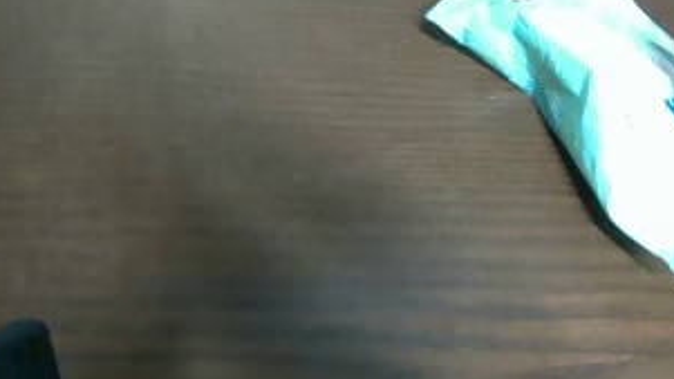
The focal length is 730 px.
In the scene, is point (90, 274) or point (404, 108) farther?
point (404, 108)

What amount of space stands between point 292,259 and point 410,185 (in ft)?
0.152

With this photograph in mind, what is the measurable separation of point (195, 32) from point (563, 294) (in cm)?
15.2

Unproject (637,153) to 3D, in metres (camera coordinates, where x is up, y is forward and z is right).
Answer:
(0.011, 0.219, 0.093)

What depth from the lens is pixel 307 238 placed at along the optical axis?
22.4 cm

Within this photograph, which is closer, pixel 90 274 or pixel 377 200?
pixel 90 274

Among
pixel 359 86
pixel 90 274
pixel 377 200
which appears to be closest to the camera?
pixel 90 274

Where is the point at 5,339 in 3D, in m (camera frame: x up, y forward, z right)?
(-0.018, 0.094, -0.039)

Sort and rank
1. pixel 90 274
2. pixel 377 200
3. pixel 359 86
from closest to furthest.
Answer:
pixel 90 274, pixel 377 200, pixel 359 86

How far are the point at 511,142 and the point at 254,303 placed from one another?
104mm

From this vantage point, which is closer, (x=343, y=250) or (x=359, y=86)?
(x=343, y=250)

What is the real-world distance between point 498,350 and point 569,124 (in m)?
0.078

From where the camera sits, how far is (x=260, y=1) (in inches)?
10.53

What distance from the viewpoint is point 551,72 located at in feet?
0.788

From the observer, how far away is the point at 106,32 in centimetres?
25.2

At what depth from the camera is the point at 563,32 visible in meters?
0.237

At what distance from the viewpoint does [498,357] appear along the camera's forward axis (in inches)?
8.41

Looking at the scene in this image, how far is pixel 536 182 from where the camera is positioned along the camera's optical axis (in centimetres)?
24.4

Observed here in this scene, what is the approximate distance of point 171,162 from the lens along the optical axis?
23.1cm

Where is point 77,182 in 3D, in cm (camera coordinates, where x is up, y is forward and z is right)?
(0.3, 22.4, -7.6)

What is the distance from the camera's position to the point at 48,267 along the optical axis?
0.211 metres

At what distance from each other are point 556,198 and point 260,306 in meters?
0.104

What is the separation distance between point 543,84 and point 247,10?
0.110 m
